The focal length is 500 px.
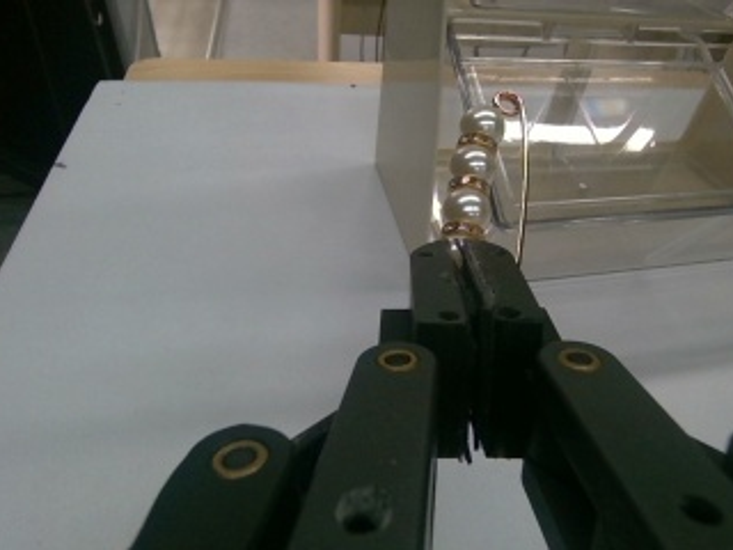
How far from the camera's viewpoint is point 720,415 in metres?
0.22

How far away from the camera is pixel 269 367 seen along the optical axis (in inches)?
9.02

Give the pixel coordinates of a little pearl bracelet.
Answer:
(475, 173)

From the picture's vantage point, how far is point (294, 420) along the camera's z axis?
210 mm

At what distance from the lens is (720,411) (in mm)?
224

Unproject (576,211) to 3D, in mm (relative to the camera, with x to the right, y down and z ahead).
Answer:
(83, -25, 190)

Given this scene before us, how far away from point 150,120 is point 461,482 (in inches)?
12.93

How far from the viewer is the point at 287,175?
33.8 cm

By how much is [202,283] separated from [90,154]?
146mm

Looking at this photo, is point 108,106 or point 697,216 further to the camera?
point 108,106

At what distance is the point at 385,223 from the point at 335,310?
0.08m

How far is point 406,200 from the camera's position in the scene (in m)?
0.28

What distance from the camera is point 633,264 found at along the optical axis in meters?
0.29

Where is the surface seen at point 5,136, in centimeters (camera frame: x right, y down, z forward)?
(-85.2, -32.9, 124.2)

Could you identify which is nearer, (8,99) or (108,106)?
(108,106)

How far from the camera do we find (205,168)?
33.6 cm

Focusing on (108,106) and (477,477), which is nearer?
(477,477)

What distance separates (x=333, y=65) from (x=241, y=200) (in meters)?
0.26
